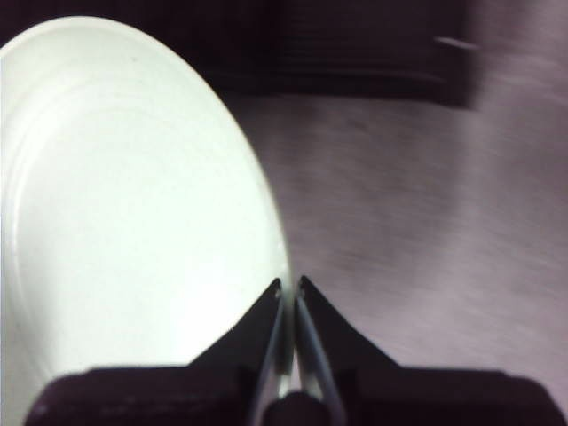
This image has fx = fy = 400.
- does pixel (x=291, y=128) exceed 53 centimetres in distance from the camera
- No.
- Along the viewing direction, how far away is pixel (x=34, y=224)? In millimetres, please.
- Roughly 202 millimetres.
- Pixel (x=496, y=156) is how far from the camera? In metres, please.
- Roughly 0.211 metres.
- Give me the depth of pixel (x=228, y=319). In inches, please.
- Roughly 6.3 inches.
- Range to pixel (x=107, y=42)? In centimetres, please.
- Roughly 16.2 centimetres.
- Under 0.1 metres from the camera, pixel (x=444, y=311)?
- No.
